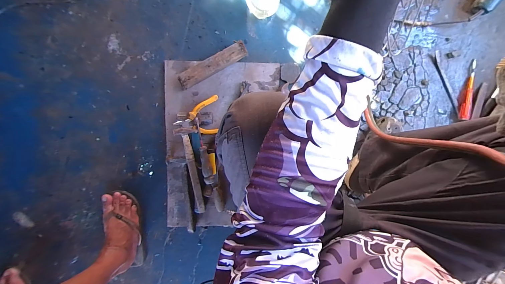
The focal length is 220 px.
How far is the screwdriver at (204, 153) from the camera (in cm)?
63.8
